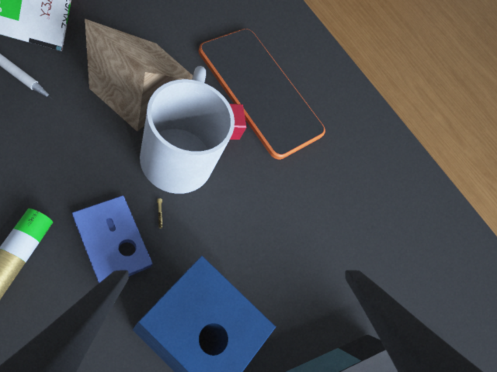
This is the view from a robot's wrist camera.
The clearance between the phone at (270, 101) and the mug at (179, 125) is 46 mm.
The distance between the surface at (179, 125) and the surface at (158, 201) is 77 mm.
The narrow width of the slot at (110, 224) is 5 mm.
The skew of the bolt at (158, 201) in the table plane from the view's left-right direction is 83 degrees.
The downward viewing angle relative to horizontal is 61 degrees.
